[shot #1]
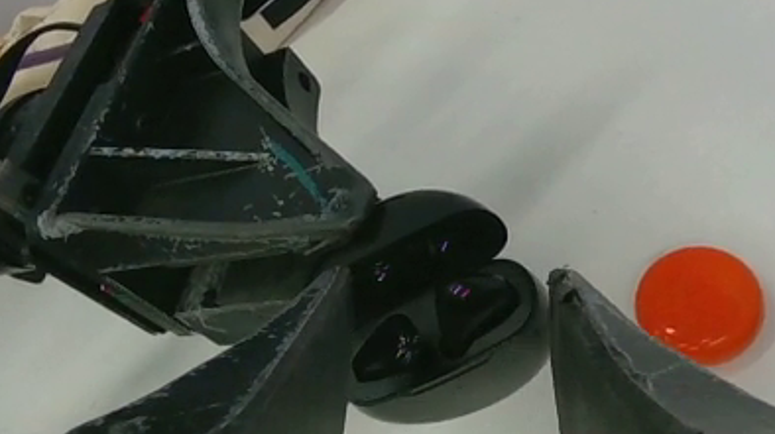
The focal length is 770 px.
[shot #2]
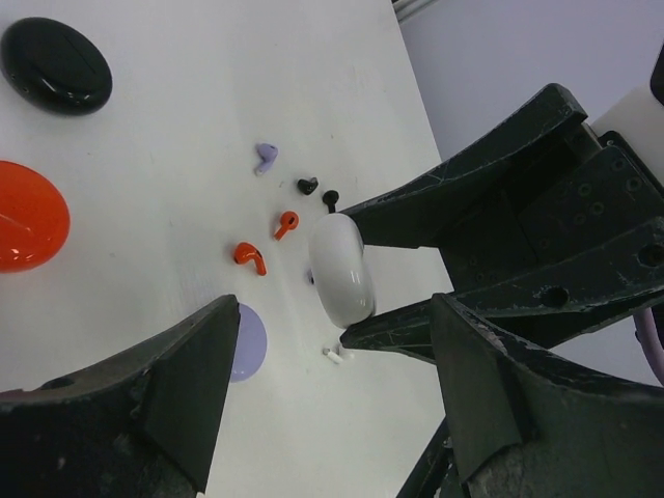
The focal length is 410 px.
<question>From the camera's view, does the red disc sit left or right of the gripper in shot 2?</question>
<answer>left</answer>
